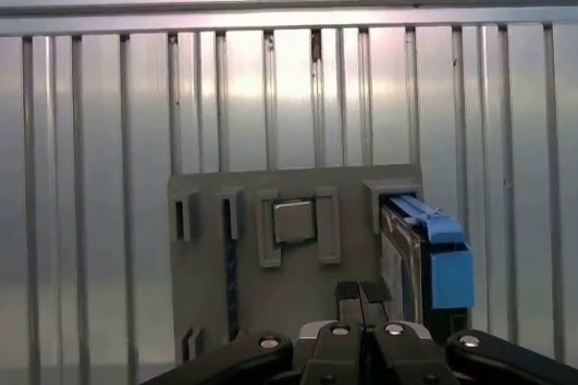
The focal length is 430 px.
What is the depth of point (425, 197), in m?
0.363
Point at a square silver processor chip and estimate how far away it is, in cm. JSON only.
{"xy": [293, 221], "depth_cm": 34.2}
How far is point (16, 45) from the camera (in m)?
0.354
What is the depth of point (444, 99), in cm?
36.6
